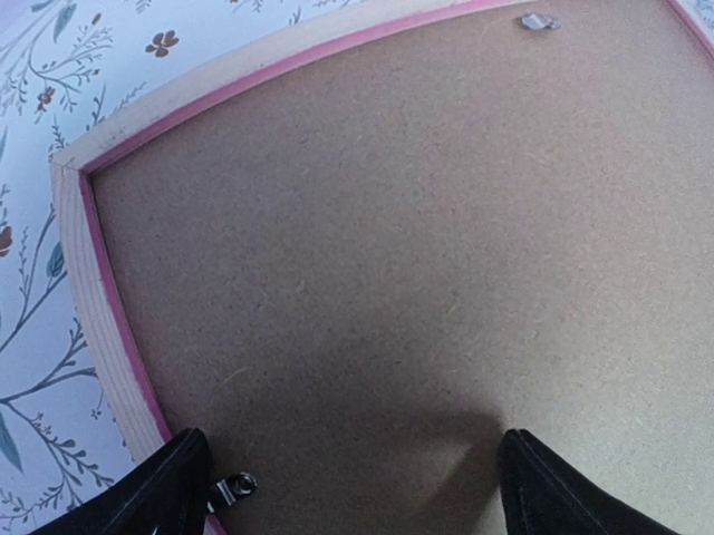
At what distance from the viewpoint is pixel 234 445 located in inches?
3.91

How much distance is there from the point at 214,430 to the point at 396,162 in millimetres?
99

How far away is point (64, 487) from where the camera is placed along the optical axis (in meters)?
0.104

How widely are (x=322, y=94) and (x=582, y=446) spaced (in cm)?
14.4

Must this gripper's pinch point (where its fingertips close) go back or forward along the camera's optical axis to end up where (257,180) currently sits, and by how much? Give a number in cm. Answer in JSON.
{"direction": "forward", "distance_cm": 2.1}

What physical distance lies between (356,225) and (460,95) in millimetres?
60

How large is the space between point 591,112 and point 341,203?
0.334 feet

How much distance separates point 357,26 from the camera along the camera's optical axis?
12.2cm

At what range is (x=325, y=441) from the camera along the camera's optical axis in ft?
0.324

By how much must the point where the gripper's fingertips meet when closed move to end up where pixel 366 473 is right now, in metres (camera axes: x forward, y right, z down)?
(0.003, 0.003, 0.008)

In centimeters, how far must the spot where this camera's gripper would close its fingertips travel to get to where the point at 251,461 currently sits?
3.1

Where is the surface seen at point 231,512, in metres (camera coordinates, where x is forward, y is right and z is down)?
(0.095, -0.037, 0.077)

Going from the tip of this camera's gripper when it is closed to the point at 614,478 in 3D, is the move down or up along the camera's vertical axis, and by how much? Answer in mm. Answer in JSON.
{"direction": "down", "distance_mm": 20}

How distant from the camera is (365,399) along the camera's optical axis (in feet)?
0.330

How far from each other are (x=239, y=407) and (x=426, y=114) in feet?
0.357

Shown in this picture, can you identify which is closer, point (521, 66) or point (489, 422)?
point (489, 422)

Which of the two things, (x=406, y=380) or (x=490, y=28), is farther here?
(x=490, y=28)

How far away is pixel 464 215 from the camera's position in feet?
0.364

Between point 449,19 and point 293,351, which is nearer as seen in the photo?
point 293,351

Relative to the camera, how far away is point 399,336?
0.343 feet

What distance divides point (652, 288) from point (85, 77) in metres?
0.254

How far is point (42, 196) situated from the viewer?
126 millimetres

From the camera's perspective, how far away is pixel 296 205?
0.114 metres

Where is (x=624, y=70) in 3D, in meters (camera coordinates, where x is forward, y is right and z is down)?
(0.122, 0.118, -0.083)

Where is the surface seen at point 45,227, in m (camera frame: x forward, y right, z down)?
(0.123, -0.129, -0.014)
